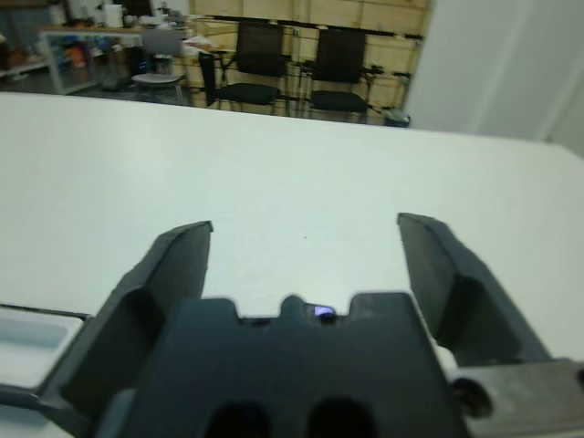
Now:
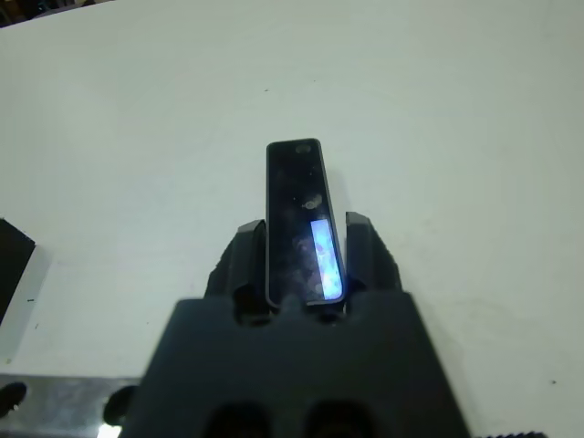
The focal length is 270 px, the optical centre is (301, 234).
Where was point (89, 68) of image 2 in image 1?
[179, 176]
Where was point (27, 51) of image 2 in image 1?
[133, 139]
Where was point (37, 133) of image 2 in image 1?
[127, 226]
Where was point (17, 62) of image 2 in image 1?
[122, 147]
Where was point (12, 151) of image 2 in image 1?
[103, 235]
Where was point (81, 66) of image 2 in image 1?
[173, 171]
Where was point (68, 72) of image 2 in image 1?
[162, 174]
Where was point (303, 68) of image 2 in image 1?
[337, 225]
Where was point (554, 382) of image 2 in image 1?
out of view
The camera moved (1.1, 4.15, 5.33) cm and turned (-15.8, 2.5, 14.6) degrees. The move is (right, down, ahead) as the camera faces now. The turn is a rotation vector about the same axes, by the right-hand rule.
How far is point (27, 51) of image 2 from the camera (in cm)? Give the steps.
Match in image 1: (133, 139)
Lens distortion: too large to triangulate
Estimated depth ~ 31.4 cm
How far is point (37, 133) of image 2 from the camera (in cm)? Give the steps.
Match in image 1: (127, 226)
Lens distortion: too large to triangulate
Estimated depth ~ 19.7 cm
